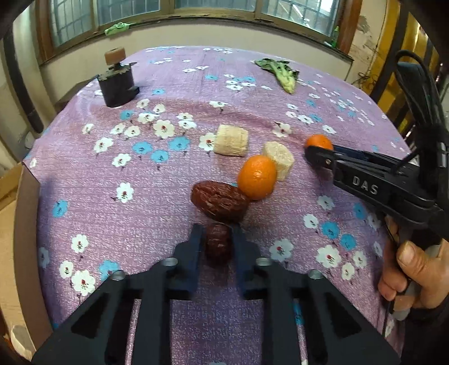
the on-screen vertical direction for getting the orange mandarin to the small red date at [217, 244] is down
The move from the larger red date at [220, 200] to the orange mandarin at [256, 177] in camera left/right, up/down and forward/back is 2.7 cm to the right, 1.7 cm up and 0.3 cm forward.
